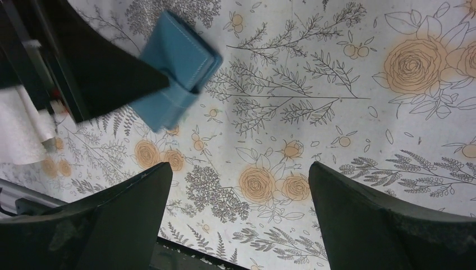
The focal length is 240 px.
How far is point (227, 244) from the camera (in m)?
0.289
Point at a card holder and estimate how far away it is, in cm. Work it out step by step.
Location: (177, 53)
Edge pixels: (140, 56), (197, 96)
Size in pixels = √((197 − 140)² + (96 − 56)²) = 70 px
Physical size ≈ 7.2 cm
Distance from the camera = focal length × physical size ÷ size in pixels = 240 × 7.2 ÷ 70 = 24.7 cm
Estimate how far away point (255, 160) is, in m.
0.252
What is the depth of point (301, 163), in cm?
23.4
